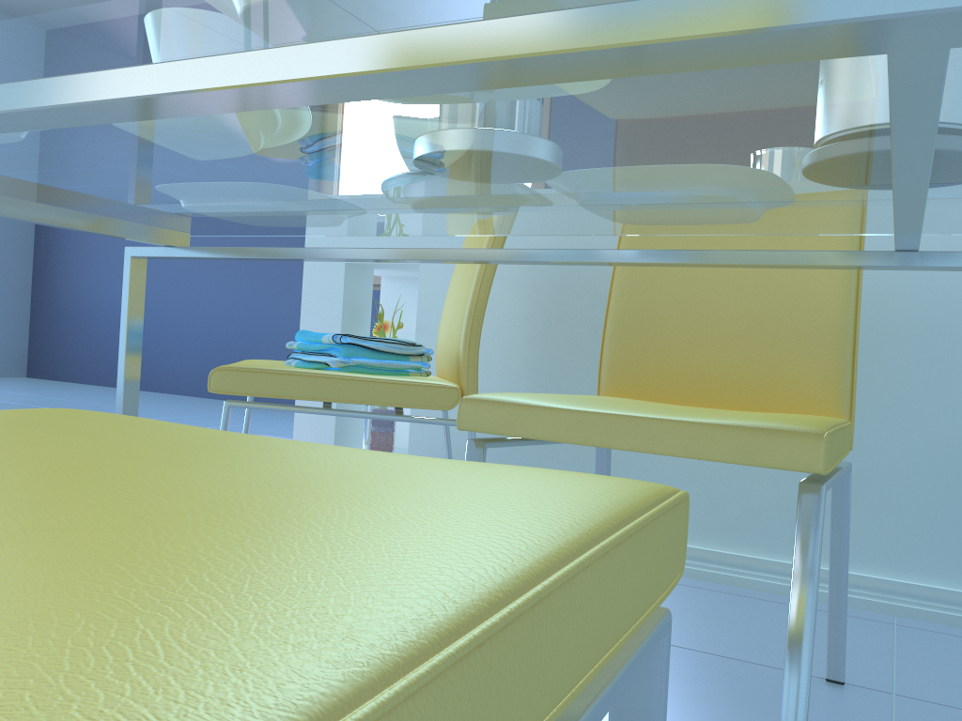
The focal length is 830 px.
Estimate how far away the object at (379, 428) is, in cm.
236.6
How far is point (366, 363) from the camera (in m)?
1.453
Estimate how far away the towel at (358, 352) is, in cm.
146.8
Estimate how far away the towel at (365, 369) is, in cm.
147.1
